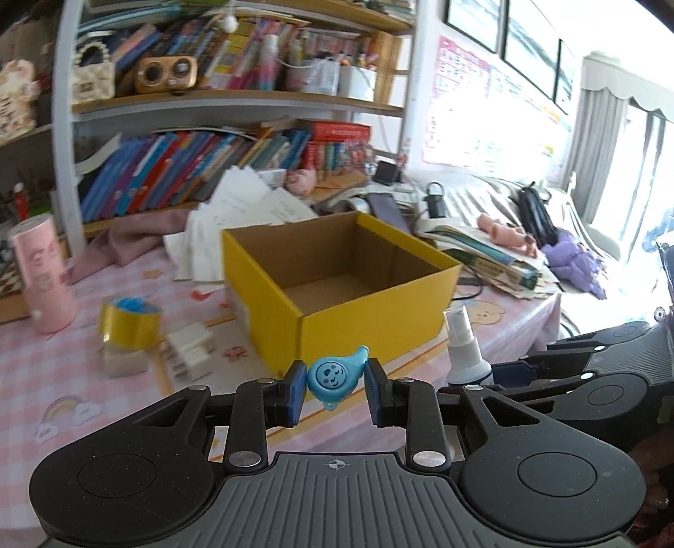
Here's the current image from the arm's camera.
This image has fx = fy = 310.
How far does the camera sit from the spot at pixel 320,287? 521 millimeters
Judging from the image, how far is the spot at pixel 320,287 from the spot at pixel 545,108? 2659 millimeters
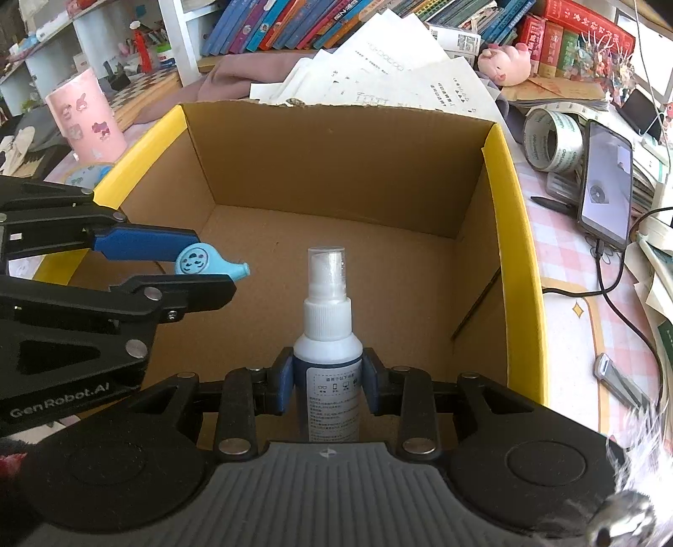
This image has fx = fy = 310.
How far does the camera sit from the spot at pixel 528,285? 102 millimeters
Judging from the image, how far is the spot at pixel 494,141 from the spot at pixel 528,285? 106 millimeters
